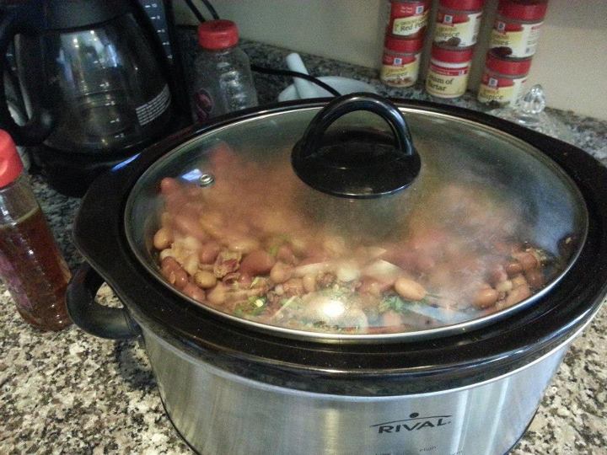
**Question:** Can the hand, opened 3.3 inches, get around the mccormick spice jar at column 502, row 80? Answer in JSON.
**Answer:** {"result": true}

**Question:** Edge to edge, how wide is the spice bottle at column 221, row 72, in inches? Answer in JSON.
**Answer:** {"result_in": 2}

**Question:** Need depth of the spice bottle at column 221, row 72 from the camera. (in inches) Answer in JSON.
**Answer:** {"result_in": 34}

**Question:** Estimate the physical length of the glass lid from the picture. (in inches) Answer in JSON.
**Answer:** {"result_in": 13}

